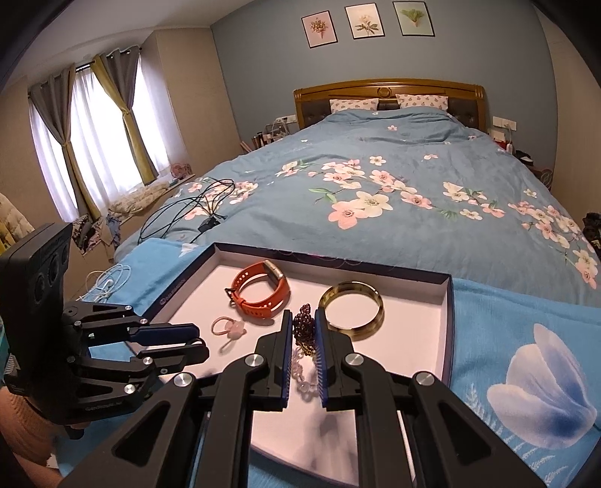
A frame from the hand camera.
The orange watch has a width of 0.06 m.
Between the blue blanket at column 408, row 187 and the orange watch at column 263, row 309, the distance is 0.58 m.
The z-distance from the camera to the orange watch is 0.22 m.
